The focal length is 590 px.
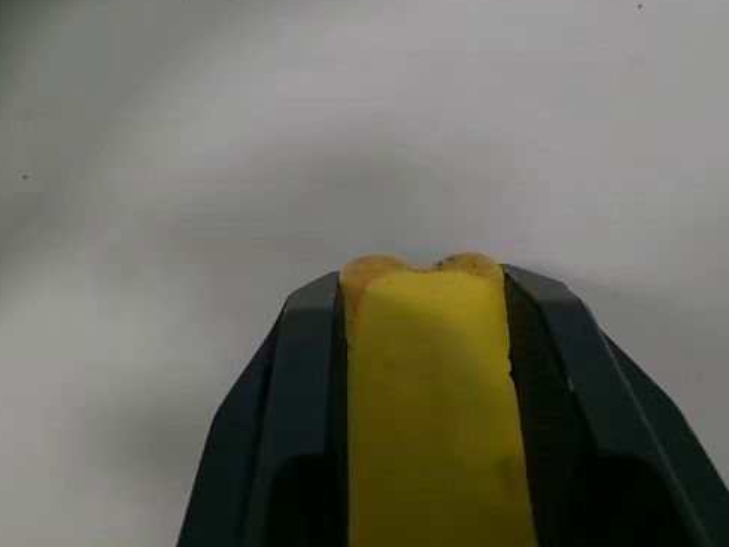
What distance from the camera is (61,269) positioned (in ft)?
0.41

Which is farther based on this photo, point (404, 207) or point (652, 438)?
point (404, 207)

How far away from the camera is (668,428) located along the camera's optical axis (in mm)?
65

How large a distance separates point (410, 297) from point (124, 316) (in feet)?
0.21

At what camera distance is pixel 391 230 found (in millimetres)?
125

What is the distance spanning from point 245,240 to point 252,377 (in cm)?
6.0

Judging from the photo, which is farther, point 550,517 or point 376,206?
point 376,206

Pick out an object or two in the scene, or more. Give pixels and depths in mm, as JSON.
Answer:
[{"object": "small yellow foam eraser", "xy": [427, 404], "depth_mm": 87}]

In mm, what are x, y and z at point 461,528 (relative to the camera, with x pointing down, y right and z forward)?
(33, 13, 79)

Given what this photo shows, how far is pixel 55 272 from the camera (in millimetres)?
126

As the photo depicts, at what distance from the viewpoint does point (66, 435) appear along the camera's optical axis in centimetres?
11.3

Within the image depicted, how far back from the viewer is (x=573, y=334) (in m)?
0.07

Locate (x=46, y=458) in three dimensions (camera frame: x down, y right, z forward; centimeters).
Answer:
(3.5, -6.0, 11.2)

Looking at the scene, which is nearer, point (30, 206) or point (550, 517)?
point (550, 517)

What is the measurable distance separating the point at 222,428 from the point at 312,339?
0.052 ft

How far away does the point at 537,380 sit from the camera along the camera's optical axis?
7.8 cm

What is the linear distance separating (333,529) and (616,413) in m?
0.03

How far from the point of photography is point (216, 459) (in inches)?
2.52
